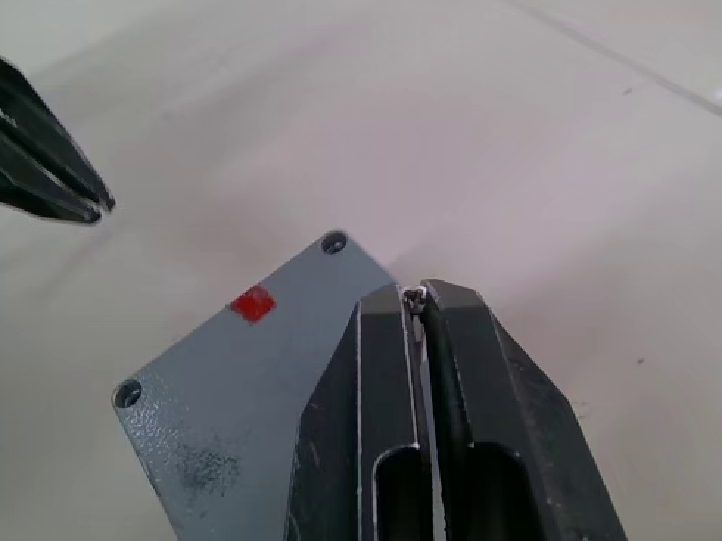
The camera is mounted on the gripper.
I want to know how far point column 207, row 400 is from the camera.
Answer: 0.13 m.
hey which is further back, point column 198, row 494 or point column 296, row 473
Answer: Point column 198, row 494.
Estimate the distance from the camera to point column 481, row 350.
Answer: 0.07 m.
Camera-to-point column 401, row 384 range?
Answer: 0.07 m.
